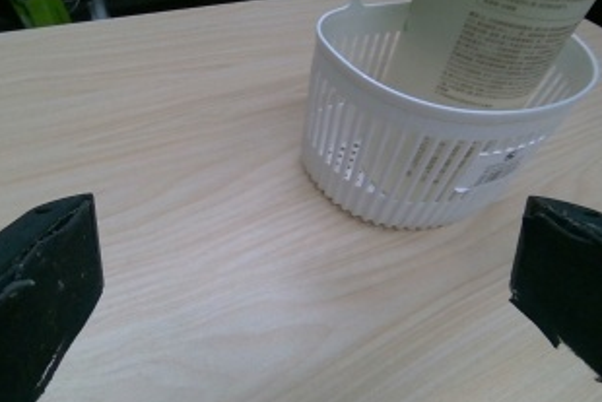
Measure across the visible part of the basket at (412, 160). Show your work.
Physical size ≈ 12.8 cm
Opposite edges: (313, 64), (531, 154)
Size in pixels = √((531 - 313)² + (154 - 64)²) = 236 px
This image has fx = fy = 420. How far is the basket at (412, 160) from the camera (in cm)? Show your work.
Distance from the camera = focal length × physical size / size in pixels = 420 × 12.8 / 236 = 22.8 cm
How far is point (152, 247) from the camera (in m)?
0.246
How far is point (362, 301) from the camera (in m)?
0.234
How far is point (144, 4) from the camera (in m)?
1.724
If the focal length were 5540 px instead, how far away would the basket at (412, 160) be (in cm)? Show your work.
Distance from the camera = focal length × physical size / size in pixels = 5540 × 12.8 / 236 = 300.5 cm
